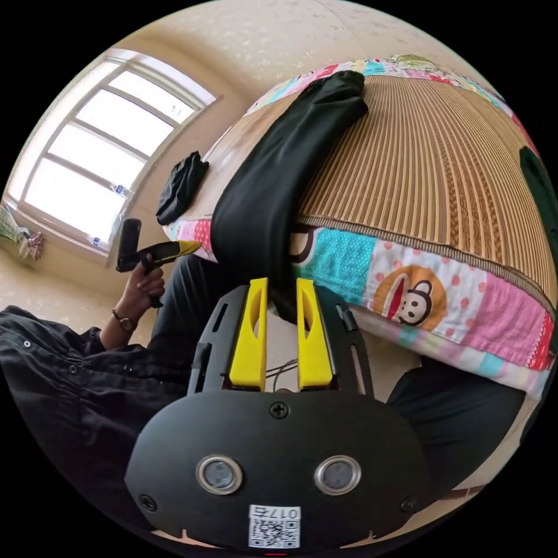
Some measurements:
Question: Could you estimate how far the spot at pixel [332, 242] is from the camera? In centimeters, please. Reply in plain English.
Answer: The camera is 17.4 centimetres from the spot at pixel [332, 242].

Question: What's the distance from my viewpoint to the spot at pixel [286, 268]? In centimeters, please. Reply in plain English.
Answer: Approximately 21.2 centimetres.

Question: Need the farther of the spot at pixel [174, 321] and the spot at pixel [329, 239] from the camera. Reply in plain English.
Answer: The farther one is the spot at pixel [174, 321].

